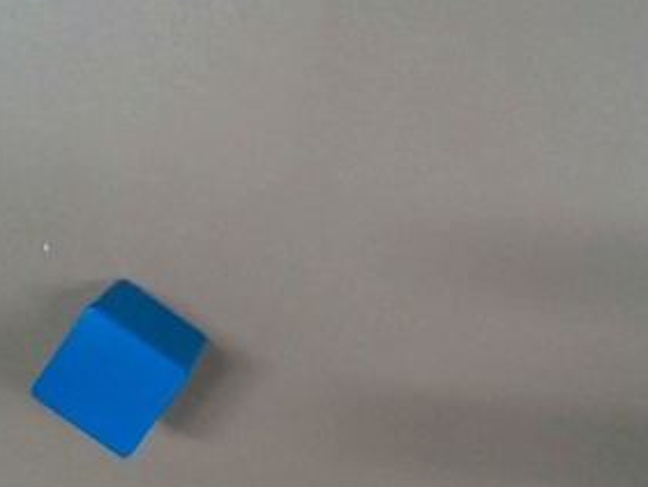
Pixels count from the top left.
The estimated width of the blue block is 4.9 cm.
